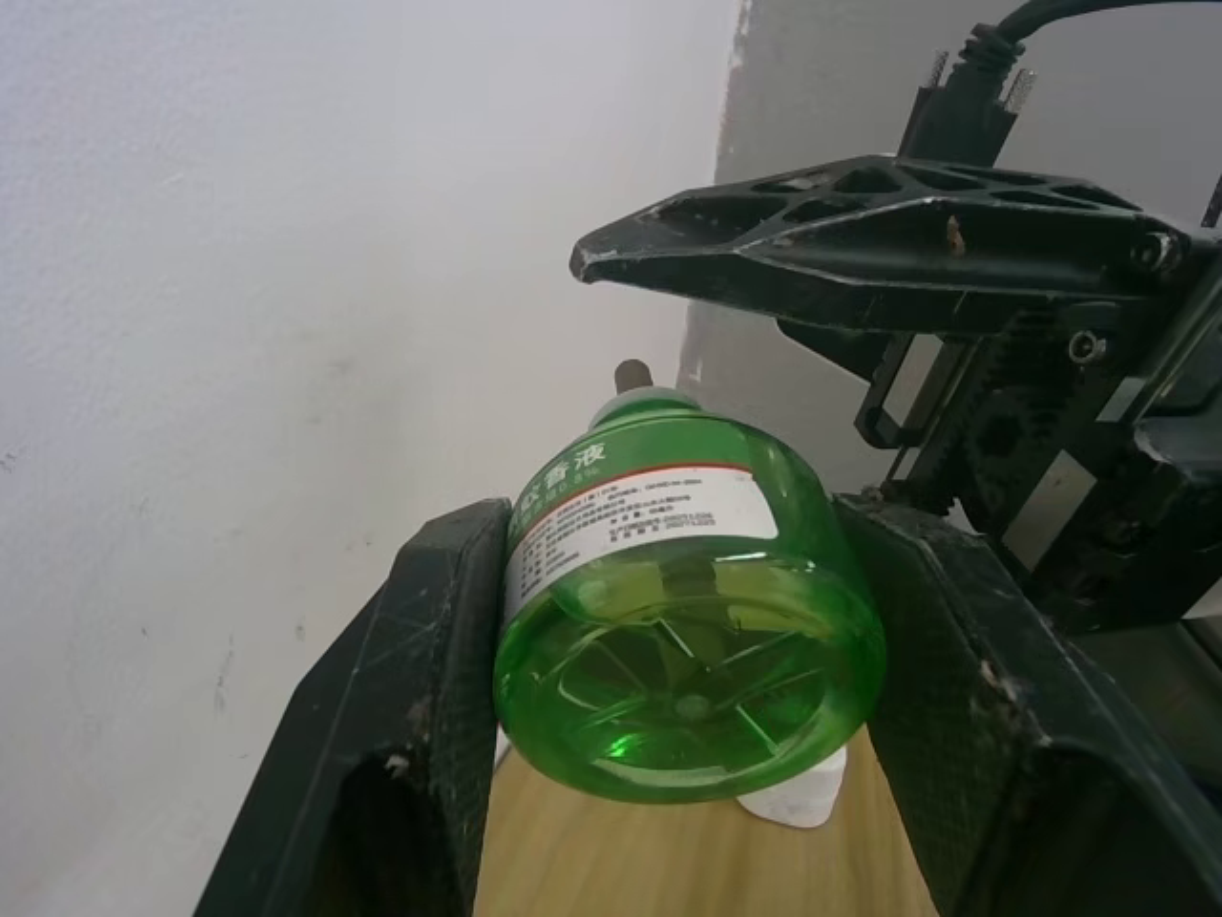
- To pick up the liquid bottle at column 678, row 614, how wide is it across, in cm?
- I'd put it at 3.7 centimeters.
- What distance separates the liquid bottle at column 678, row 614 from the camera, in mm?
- Estimated at 70 millimeters.
